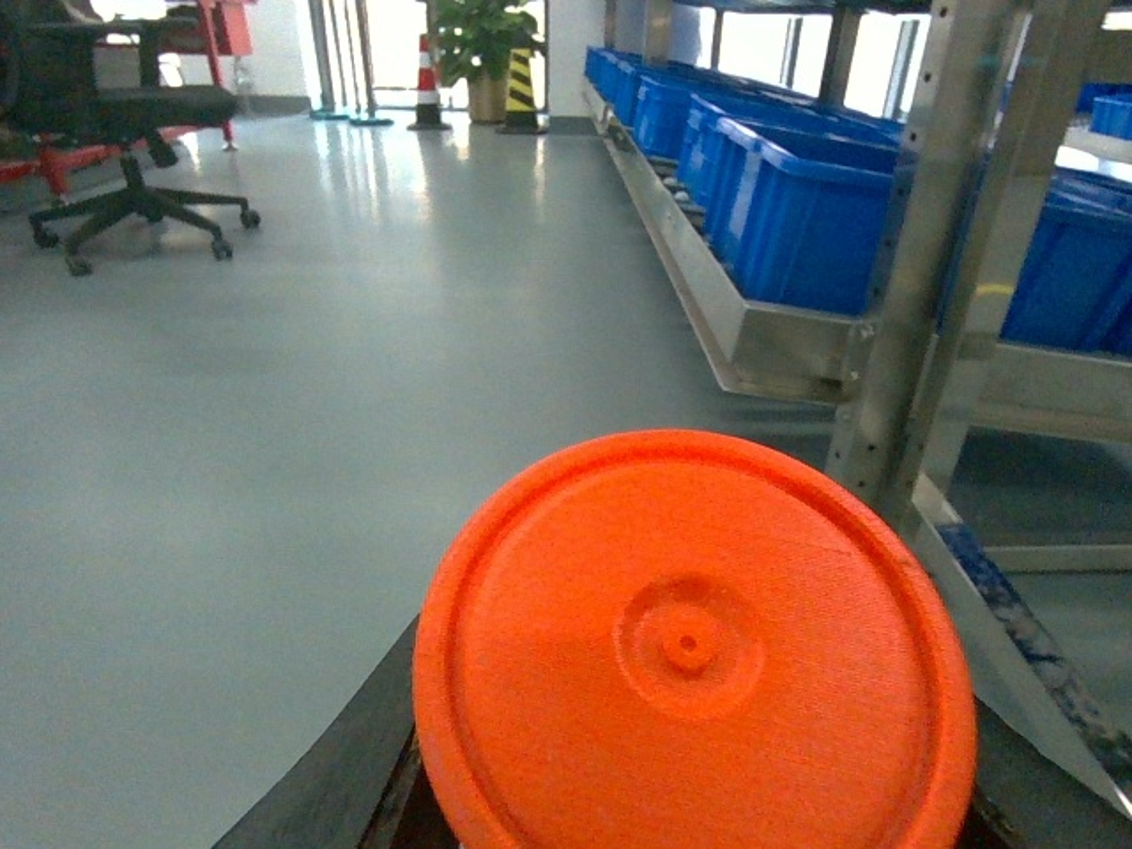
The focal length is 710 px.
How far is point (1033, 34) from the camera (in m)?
0.56
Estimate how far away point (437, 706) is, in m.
0.06
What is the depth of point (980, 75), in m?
0.62
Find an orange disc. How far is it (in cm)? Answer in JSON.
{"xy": [681, 650], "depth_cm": 6.4}
